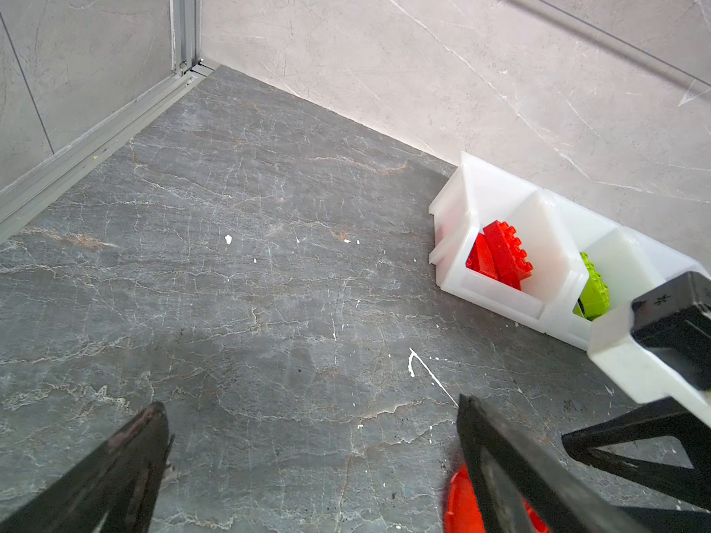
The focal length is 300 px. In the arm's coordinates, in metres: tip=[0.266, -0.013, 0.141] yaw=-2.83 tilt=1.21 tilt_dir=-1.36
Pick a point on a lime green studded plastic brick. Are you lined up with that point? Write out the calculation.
Lime green studded plastic brick: at (592, 306)
Going straight down, the gripper lands at: (257, 482)
Offset right in the picture: about 0.348 m
Offset up in the picture: about 0.155 m
Picture right, in the arm's axes = (cos(yaw), sin(yaw)) = (cos(-2.83), sin(-2.83)) = (-0.952, -0.307)
Picture up, in the arm's axes = (-sin(yaw), cos(yaw)) = (0.307, -0.952)
Move = offset right * picture right + offset up * picture up = 0.348 * (-0.952, -0.307) + 0.155 * (0.307, -0.952) = (-0.284, -0.254) m
New position = tip + move = (0.266, -0.013) + (-0.284, -0.254) = (-0.018, -0.267) m
Distance to move = sqrt((-0.284)^2 + (-0.254)^2) = 0.381 m
Lined up (within 0.02 m)? 0.381 >= 0.02, so no
